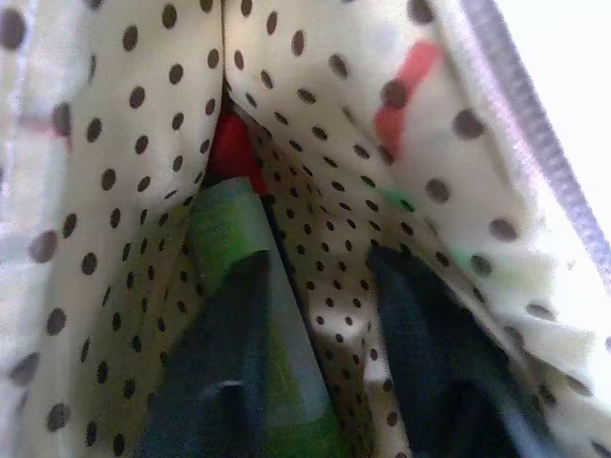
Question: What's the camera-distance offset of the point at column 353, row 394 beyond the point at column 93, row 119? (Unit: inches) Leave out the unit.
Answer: 2.2

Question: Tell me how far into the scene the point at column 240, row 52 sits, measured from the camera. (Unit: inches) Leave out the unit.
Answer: 3.5

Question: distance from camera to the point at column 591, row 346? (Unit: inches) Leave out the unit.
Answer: 2.4

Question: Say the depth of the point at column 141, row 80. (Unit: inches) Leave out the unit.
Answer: 2.7

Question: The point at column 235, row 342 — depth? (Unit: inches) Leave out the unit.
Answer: 2.6

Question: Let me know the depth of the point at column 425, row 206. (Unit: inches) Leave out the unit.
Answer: 2.8

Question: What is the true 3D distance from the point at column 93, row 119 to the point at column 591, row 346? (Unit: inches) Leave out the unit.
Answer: 3.5

